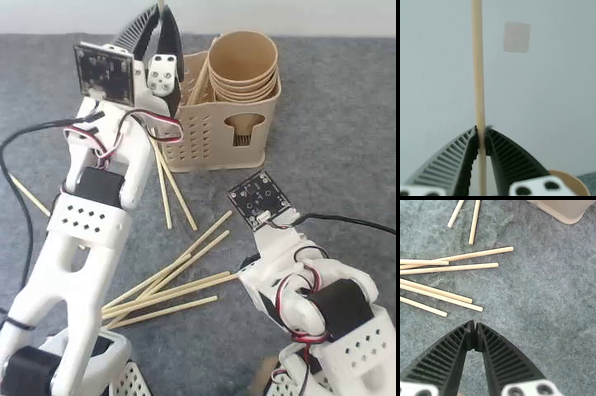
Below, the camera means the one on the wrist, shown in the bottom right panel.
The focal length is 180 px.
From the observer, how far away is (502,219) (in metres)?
0.239

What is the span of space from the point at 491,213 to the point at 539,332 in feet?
0.535

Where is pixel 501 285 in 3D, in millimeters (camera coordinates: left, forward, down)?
(-4, 234, -16)

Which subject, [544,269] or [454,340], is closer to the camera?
[454,340]

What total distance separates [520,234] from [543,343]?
0.141 m

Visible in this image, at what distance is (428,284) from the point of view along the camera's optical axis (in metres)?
0.222

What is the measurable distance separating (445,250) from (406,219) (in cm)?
6.4

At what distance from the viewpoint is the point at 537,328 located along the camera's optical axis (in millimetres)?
236

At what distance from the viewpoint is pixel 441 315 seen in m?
0.222

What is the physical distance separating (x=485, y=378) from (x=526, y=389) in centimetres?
16.4

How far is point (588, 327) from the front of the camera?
245 mm

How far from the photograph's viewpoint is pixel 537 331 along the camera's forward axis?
0.236 meters

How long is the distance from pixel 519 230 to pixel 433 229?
0.359ft

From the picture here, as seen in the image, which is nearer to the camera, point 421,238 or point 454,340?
point 454,340

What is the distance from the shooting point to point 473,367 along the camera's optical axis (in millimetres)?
223

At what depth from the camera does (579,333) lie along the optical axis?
243 millimetres

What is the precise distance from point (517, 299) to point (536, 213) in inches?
4.52

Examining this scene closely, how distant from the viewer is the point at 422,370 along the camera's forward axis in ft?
0.276

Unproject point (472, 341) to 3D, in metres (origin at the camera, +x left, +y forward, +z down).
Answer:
(0.017, 0.123, 0.029)

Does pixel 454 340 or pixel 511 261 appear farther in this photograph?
pixel 511 261

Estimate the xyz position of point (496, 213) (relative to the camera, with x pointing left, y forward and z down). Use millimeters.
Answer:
(1, 239, -109)
